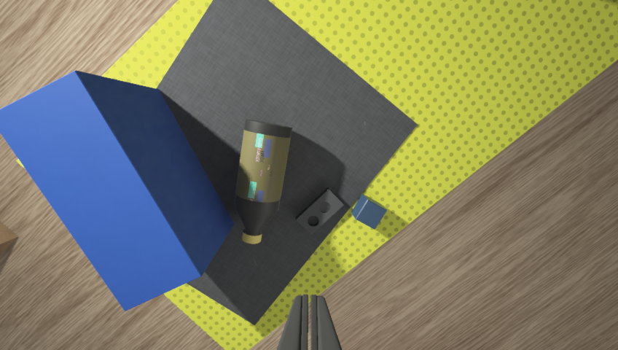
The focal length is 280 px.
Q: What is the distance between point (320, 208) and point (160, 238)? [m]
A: 0.242
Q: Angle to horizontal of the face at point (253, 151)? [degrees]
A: 20
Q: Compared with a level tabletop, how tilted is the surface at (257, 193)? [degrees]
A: 3
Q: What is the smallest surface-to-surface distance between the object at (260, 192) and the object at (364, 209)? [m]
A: 0.123
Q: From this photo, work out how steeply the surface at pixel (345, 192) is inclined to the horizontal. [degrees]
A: 0
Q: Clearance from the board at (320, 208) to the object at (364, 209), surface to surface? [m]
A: 0.021
